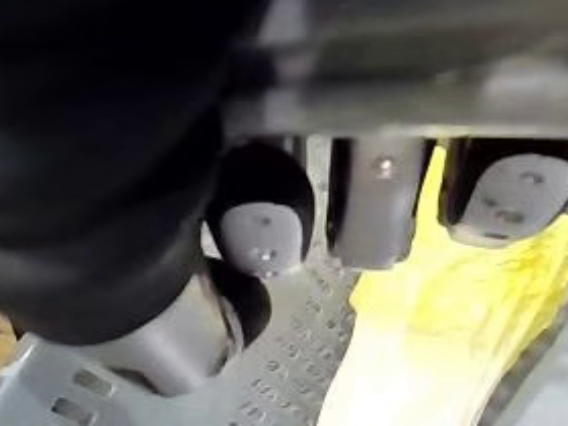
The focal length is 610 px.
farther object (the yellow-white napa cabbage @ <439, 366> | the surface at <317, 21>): The yellow-white napa cabbage @ <439, 366>.
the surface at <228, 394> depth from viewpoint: 11.2 inches.
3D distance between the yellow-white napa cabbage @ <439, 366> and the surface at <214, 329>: 8.4 inches.
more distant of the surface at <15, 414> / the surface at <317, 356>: The surface at <317, 356>.
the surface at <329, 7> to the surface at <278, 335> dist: 9.8 inches.
